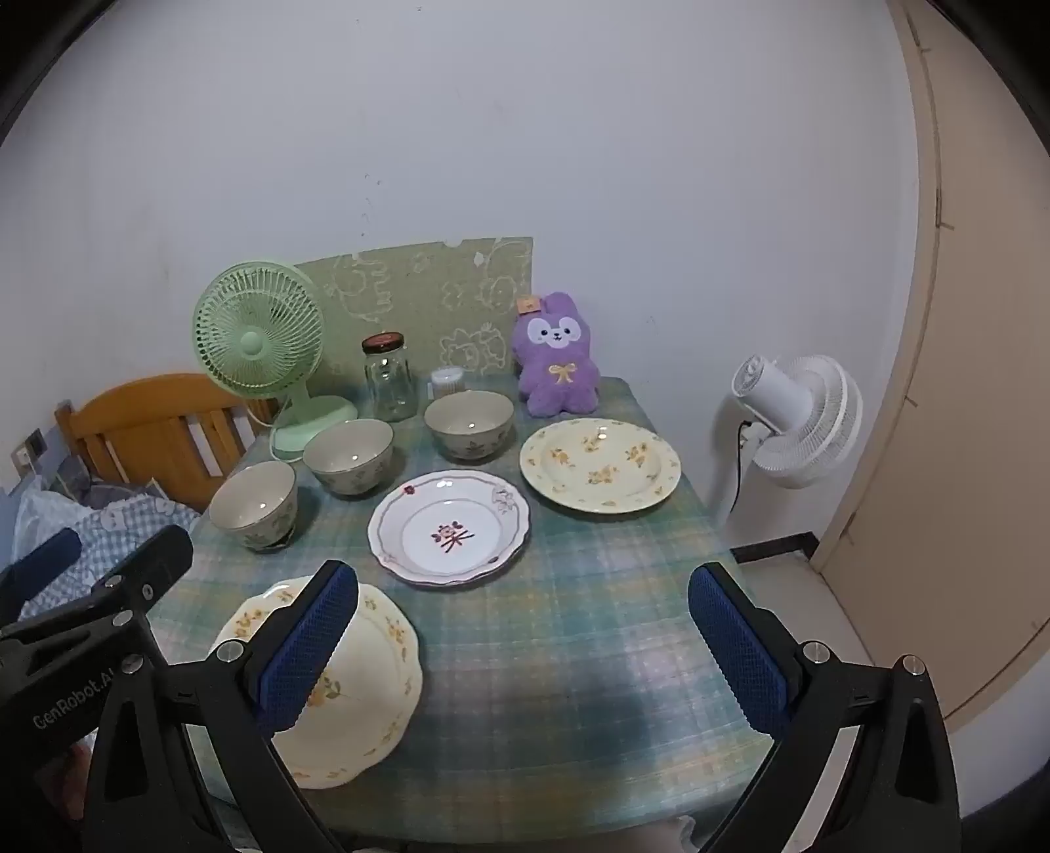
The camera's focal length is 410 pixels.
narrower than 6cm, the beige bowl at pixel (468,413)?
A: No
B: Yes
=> A: No
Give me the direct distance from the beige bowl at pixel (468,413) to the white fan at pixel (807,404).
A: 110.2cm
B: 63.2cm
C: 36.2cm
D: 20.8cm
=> B: 63.2cm
